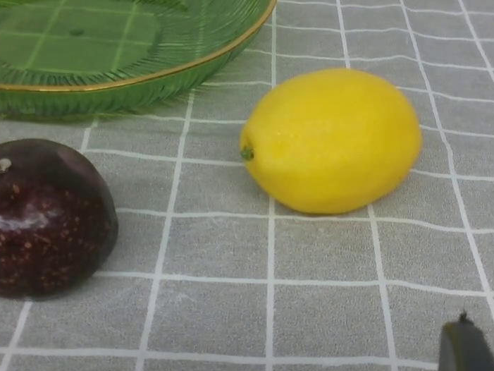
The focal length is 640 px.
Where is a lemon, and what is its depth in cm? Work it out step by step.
Pixel: (330, 133)
Edge pixels: (250, 174), (412, 106)
Span in pixels = √((412 − 250)² + (174 − 106)²) = 176 px
Physical span ≈ 8.2 cm
Depth = focal length × physical span / span in pixels = 640 × 8.2 / 176 = 29.8 cm
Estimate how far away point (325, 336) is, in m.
0.262
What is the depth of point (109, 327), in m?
0.255
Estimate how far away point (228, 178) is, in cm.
32.8
